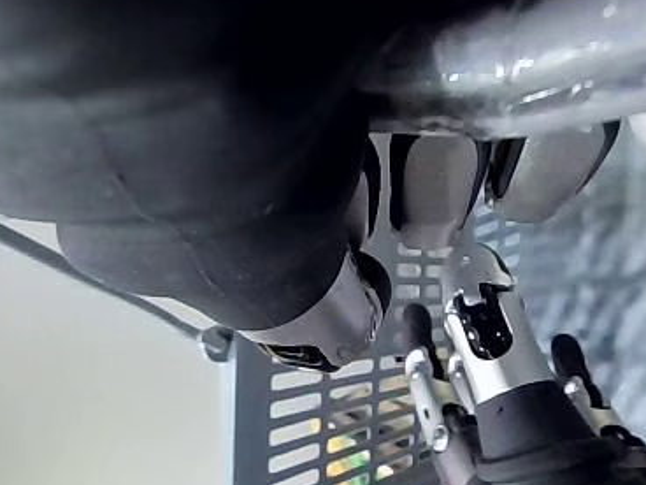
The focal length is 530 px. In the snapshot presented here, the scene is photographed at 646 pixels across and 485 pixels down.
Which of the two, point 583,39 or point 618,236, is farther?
point 618,236

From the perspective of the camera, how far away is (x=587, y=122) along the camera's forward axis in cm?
6.6

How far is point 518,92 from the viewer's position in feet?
0.211

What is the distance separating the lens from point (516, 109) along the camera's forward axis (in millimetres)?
66

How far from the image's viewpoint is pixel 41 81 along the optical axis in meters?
0.050

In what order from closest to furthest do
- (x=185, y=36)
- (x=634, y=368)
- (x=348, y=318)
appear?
(x=185, y=36), (x=348, y=318), (x=634, y=368)

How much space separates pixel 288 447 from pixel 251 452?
1.10 inches

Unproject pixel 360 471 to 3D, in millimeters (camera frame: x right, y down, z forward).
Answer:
(25, 152, 336)

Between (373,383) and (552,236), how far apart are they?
15.3cm

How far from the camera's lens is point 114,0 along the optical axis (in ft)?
0.154

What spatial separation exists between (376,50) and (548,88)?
0.021 meters

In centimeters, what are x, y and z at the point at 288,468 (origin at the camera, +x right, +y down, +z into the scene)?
(-2.1, 13.8, 31.0)

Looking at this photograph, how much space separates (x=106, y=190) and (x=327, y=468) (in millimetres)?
310

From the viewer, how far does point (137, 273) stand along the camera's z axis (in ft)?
0.248

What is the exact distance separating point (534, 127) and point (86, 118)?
52 mm

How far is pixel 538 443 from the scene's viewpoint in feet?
0.503

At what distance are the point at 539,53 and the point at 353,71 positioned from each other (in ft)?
0.069

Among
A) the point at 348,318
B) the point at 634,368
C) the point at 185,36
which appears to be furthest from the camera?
the point at 634,368

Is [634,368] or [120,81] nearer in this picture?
[120,81]

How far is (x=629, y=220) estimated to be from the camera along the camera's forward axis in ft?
1.016

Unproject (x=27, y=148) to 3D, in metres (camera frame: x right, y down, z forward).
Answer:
(-0.031, -0.010, 0.058)

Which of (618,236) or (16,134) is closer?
(16,134)

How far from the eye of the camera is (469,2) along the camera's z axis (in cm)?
6.3
